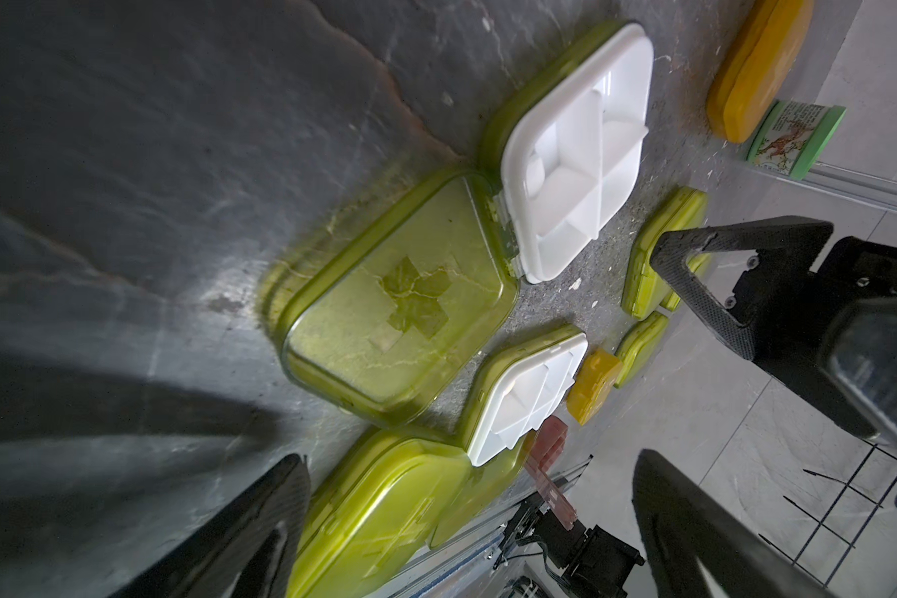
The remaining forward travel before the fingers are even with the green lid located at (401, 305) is 26mm.
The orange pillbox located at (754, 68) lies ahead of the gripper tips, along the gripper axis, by 157mm.
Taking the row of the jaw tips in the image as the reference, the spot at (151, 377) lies above it.
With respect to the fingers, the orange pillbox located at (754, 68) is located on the right.
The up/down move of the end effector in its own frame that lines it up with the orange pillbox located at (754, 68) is 106mm up.
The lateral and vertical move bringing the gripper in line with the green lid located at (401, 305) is 21mm left and 37mm up.
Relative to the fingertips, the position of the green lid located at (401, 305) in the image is higher.
